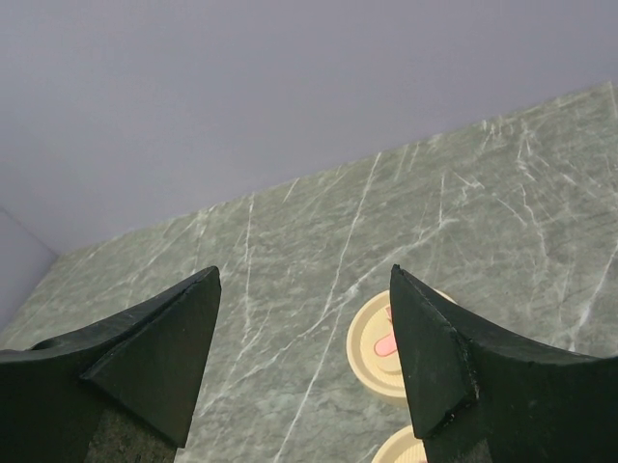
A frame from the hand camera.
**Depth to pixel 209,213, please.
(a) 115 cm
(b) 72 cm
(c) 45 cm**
b

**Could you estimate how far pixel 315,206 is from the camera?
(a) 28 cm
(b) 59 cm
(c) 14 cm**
b

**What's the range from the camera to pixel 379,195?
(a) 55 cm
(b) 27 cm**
a

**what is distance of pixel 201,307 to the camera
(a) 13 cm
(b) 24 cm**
a

